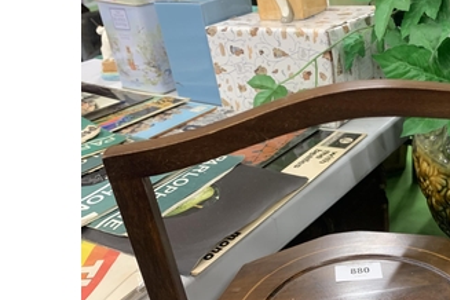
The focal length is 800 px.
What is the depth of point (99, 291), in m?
0.856
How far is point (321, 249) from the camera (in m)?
0.918
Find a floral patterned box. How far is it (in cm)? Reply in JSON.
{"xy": [286, 52], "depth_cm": 111.0}
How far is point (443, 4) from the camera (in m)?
0.945
